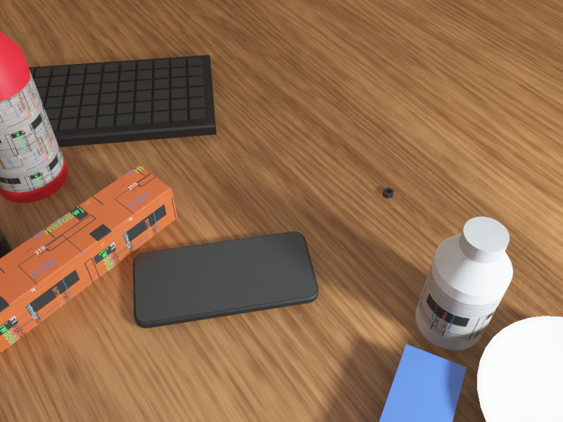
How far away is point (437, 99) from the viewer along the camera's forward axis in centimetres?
65.9

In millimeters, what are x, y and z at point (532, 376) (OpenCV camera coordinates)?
(188, 124, 436)

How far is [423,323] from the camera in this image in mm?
456

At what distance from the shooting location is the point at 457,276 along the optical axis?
15.70 inches

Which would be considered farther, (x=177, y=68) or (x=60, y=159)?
(x=177, y=68)

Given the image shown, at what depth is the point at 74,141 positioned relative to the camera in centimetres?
59.9

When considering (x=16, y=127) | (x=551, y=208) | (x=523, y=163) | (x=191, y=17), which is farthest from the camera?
(x=191, y=17)

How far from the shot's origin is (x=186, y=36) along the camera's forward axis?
0.739 meters

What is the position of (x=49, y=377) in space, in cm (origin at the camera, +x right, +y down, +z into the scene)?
(-17.4, 12.5, 43.9)

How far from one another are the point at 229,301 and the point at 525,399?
23.4 centimetres

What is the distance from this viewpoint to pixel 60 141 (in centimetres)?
59.6

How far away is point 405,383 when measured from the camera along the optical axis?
0.411 meters

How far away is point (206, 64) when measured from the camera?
0.677m

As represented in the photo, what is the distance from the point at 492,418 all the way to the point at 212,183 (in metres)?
0.322

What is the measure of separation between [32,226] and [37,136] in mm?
83

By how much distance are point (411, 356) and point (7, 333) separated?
0.304m

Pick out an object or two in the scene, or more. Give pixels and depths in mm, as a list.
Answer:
- phone (222, 279): 487 mm

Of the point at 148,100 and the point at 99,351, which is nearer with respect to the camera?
the point at 99,351
